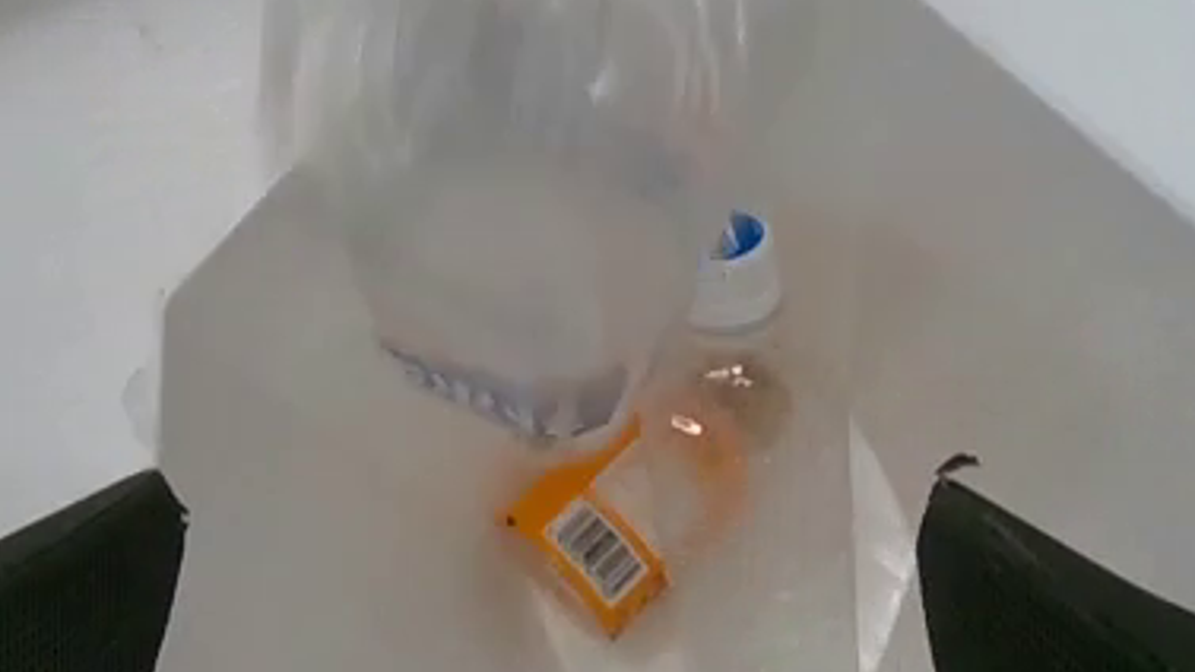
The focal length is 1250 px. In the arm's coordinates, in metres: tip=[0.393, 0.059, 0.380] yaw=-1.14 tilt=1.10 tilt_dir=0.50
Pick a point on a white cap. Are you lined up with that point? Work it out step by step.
White cap: at (740, 271)
Spot straight below the gripper: (691, 592)
Offset right in the picture: about 0.022 m
Offset up in the picture: about 0.084 m
Picture right, in the arm's axes = (cos(yaw), sin(yaw)) = (cos(-1.14), sin(-1.14)) = (0.418, -0.909)
Picture up, in the arm's axes = (-sin(yaw), cos(yaw)) = (0.909, 0.418)
Move = offset right * picture right + offset up * picture up = 0.022 * (0.418, -0.909) + 0.084 * (0.909, 0.418) = (0.086, 0.015) m
Target = tip + move = (0.393, 0.059) + (0.086, 0.015) = (0.479, 0.074) m
Length of the move = sqrt(0.086^2 + 0.015^2) = 0.087 m
Lined up (within 0.02 m)? 0.087 >= 0.02, so no
